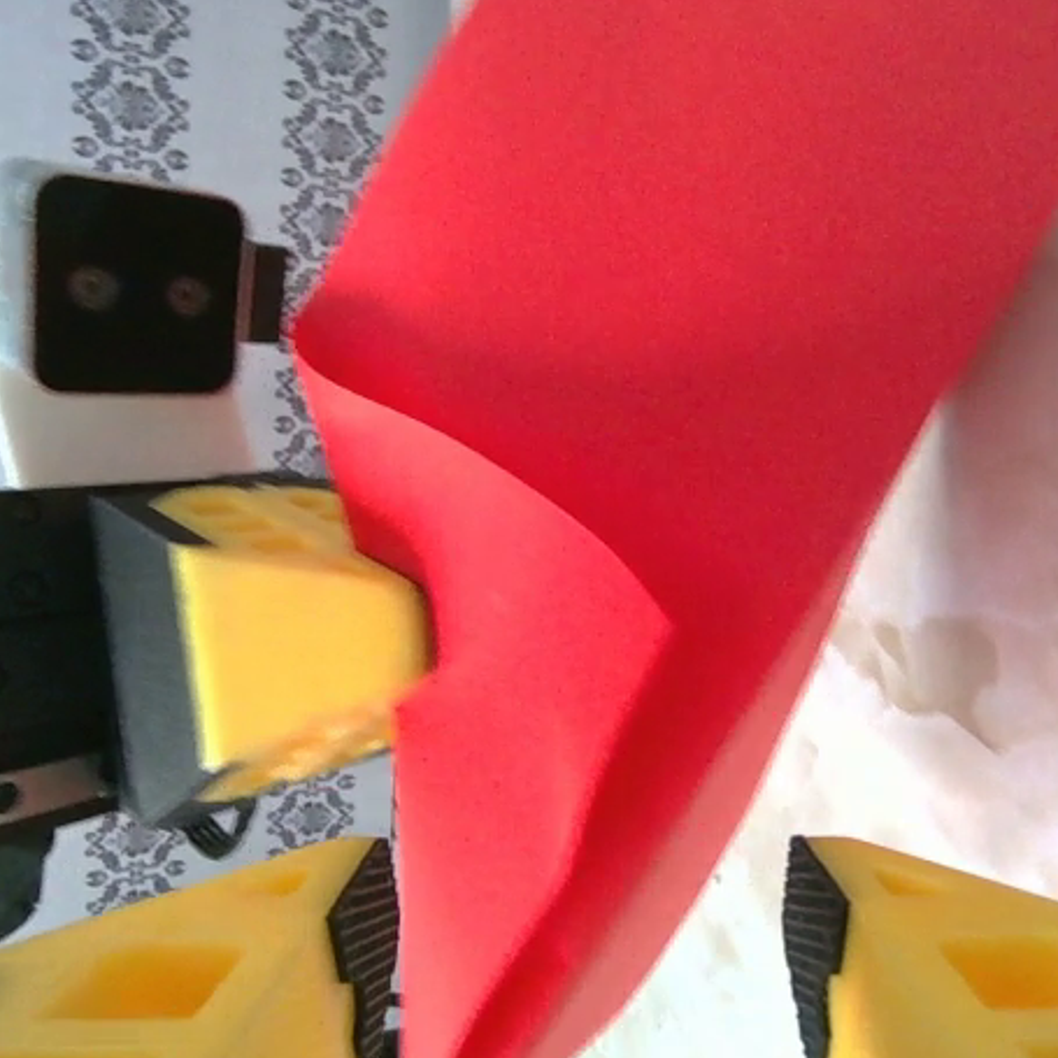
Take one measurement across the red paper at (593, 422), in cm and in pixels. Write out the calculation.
True span ≈ 8.9 cm
Edge pixels: (326, 275), (847, 563)
Span in the image = √((847 − 326)² + (563 − 275)²) = 595 px
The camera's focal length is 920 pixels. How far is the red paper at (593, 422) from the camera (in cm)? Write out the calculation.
Depth = focal length × true span / span in the image = 920 × 8.9 / 595 = 13.8 cm
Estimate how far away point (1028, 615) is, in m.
0.19
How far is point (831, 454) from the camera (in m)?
0.12
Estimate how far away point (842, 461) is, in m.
0.12
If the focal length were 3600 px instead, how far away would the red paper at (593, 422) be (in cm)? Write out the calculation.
Depth = focal length × true span / span in the image = 3600 × 8.9 / 595 = 53.8 cm
